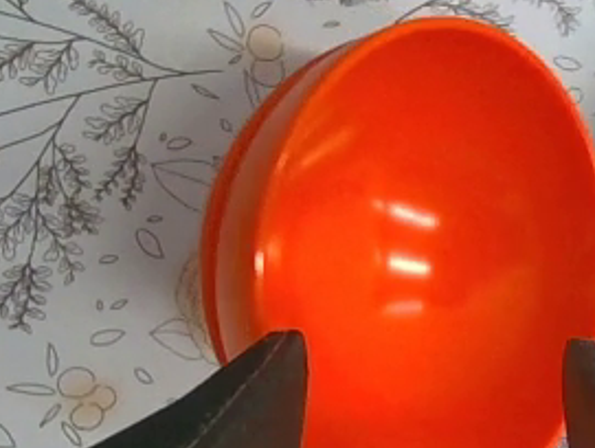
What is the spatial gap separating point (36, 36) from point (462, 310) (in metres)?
0.13

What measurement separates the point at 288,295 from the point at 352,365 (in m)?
0.02

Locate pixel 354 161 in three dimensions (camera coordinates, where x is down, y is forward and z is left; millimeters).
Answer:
(-15, 216, -15)

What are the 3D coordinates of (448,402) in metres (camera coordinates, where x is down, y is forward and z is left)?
(0.045, 0.213, -0.038)

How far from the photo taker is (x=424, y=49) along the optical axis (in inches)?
7.60

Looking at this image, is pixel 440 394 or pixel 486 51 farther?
pixel 440 394

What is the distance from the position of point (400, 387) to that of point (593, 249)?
5.9cm

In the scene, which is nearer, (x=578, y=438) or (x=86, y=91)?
(x=578, y=438)

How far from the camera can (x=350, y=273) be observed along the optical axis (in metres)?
0.22

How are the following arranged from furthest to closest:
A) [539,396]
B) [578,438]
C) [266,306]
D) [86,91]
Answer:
[86,91] > [539,396] > [266,306] > [578,438]

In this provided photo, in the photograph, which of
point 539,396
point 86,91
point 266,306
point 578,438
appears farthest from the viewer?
point 86,91

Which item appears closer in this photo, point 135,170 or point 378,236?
point 378,236

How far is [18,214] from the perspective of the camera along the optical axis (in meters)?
0.23

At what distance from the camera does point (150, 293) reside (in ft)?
0.81

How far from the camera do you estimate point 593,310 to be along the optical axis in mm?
204

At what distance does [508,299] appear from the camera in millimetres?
218

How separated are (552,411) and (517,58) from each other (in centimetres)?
8.5

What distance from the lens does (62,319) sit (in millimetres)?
240

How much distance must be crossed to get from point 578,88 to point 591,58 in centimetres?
1.2

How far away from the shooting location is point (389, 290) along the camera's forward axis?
0.727 feet

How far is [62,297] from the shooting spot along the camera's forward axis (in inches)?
9.43

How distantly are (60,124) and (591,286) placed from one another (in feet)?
0.47

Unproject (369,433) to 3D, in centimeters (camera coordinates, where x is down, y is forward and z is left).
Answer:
(5.0, 20.4, -1.7)
